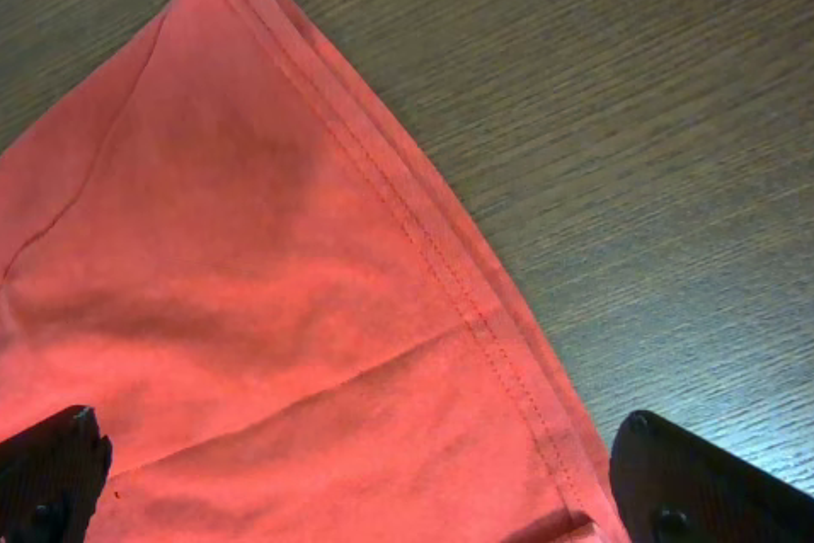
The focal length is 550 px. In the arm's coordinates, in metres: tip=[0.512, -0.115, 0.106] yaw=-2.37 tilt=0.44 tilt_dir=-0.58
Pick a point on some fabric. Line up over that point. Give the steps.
Fabric: at (210, 269)
Where the gripper would land: (389, 330)
Gap right in the picture ≈ -0.069 m
Gap up in the picture ≈ 0.021 m
Picture right, in the arm's axes = (cos(yaw), sin(yaw)) = (cos(-2.37), sin(-2.37)) = (-0.717, -0.697)
Picture up, in the arm's axes = (-sin(yaw), cos(yaw)) = (0.697, -0.717)
Move = gap right × picture right + gap up × picture up = -0.069 × (-0.717, -0.697) + 0.021 × (0.697, -0.717) = (0.064, 0.033) m
Target = tip + move = (0.512, -0.115) + (0.064, 0.033) = (0.576, -0.082) m
Distance to move = √(0.064² + 0.033²) = 0.072 m
Lined up already (within 0.02 m)? 0.072 ≥ 0.02, so no
